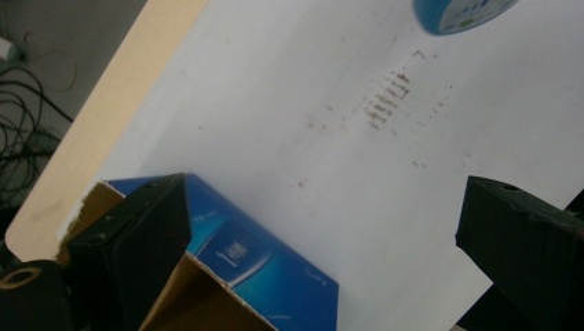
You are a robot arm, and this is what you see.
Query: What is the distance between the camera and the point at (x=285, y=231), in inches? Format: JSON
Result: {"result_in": 15.5}
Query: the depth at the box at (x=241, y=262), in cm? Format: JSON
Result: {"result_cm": 28.1}
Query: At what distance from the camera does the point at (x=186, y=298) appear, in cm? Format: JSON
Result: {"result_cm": 35.1}
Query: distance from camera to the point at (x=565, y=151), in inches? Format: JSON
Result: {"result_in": 13.3}
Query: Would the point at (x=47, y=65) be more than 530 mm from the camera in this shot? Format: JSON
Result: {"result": true}
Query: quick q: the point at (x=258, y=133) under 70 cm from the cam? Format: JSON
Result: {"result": true}
